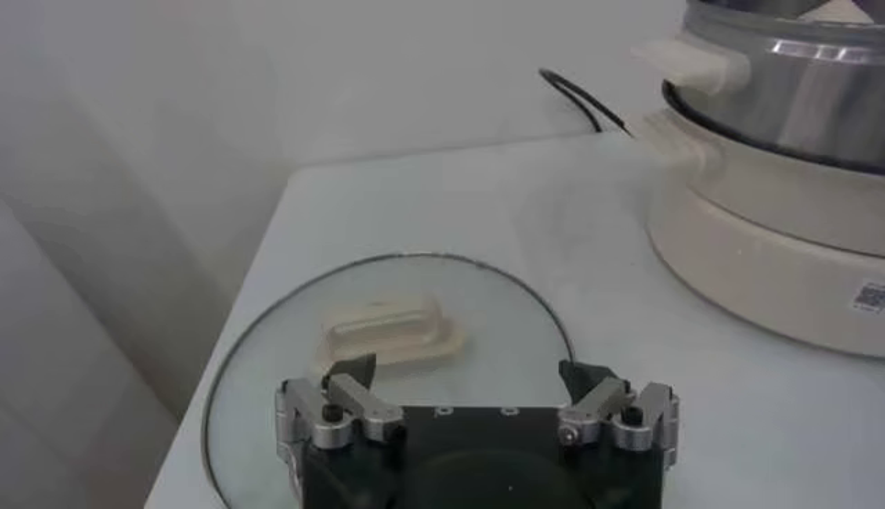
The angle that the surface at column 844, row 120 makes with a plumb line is 4°.
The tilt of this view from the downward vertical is 52°.
